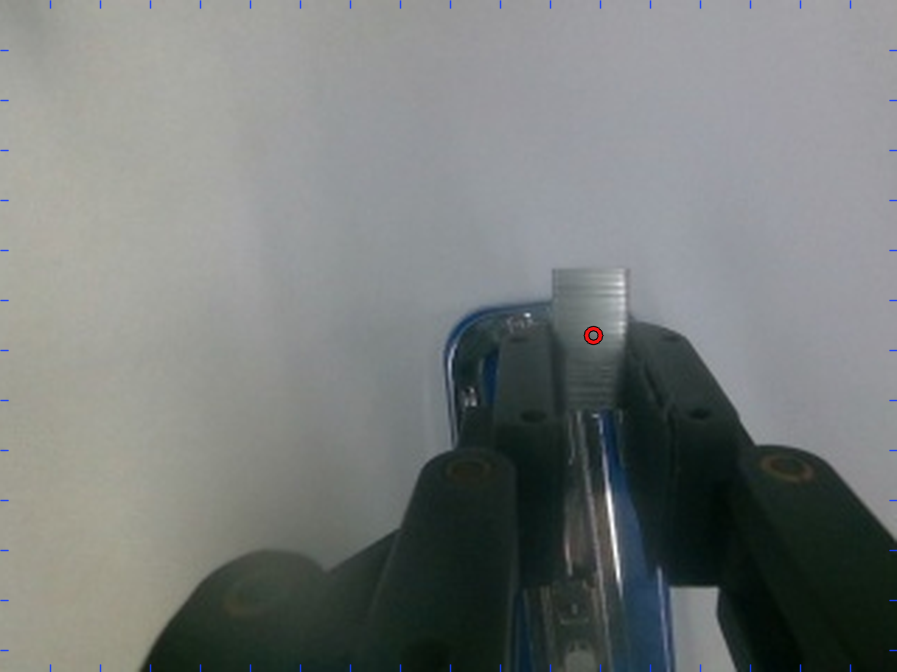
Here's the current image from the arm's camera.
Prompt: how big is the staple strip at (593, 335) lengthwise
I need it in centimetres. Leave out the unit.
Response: 2.3

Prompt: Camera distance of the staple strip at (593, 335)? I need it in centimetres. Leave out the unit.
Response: 10.0

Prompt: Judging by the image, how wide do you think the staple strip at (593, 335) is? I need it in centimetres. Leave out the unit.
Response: 1.1

